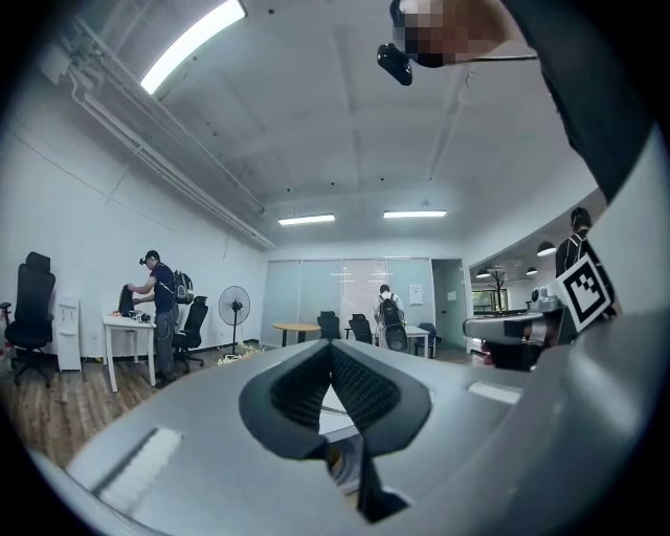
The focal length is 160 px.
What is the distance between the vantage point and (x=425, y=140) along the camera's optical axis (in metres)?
2.16

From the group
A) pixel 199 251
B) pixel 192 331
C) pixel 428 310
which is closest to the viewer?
pixel 192 331

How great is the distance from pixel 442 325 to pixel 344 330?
10.143 feet

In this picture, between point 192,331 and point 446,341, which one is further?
point 446,341

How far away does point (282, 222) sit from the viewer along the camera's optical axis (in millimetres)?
3252

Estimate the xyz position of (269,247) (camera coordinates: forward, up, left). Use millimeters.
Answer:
(4518, 559, 1941)

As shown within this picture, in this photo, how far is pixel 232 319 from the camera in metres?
2.81

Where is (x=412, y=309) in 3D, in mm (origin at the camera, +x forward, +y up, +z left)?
(3518, -1049, -1904)

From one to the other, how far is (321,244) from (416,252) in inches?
101.90

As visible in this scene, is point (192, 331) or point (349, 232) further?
point (349, 232)

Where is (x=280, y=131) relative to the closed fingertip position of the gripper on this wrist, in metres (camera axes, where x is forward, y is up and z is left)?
(2.034, 2.376, 0.940)

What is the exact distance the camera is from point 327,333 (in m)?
3.35

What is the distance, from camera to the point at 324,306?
3.97 metres

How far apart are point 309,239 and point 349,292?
1955mm

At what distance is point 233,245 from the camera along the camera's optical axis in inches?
136.28

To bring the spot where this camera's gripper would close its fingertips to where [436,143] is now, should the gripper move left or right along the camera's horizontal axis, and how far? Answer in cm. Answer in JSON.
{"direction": "right", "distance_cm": 186.4}

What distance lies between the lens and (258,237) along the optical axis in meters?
3.75

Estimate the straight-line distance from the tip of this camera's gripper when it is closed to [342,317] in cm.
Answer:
389.2

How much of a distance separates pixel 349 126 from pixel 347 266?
122.20 inches

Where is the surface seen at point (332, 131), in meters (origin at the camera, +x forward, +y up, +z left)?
(2.192, 2.287, 0.032)

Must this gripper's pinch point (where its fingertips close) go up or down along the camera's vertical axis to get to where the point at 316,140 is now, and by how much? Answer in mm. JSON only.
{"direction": "up", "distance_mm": 2292}

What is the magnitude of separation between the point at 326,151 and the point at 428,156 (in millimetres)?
2012

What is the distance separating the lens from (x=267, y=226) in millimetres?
4560

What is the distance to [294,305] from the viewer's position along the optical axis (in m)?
4.12

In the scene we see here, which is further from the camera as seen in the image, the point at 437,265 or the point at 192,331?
the point at 437,265

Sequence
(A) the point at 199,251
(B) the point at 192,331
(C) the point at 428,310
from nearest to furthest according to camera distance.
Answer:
(B) the point at 192,331 → (A) the point at 199,251 → (C) the point at 428,310

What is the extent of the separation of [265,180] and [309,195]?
3.592ft
